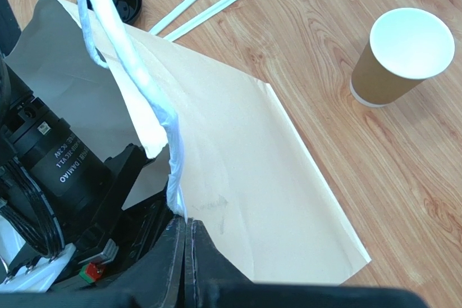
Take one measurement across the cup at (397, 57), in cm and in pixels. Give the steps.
Physical size ~ 8.4 cm
Edge pixels: (376, 20), (415, 86)
Apparent size = sqrt((415 - 376)**2 + (86 - 20)**2) = 77 px
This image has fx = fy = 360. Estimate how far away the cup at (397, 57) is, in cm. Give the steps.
Depth = focal length * physical size / apparent size = 360 * 8.4 / 77 = 39.3 cm
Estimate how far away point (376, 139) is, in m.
0.46
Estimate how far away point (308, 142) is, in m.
0.46
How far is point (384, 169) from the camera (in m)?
0.45
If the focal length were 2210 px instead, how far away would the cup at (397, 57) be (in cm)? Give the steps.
Depth = focal length * physical size / apparent size = 2210 * 8.4 / 77 = 241.1 cm
